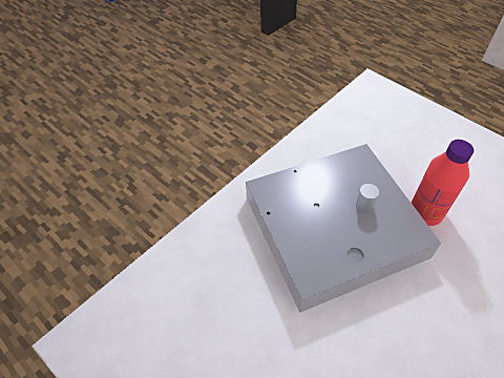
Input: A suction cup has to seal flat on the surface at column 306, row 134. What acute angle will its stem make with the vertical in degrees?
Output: 0
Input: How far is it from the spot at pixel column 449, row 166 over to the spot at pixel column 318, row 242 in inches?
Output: 8
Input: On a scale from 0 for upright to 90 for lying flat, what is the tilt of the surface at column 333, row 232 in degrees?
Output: 90
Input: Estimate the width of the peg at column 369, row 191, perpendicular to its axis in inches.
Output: 1
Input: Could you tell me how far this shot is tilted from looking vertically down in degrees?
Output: 37
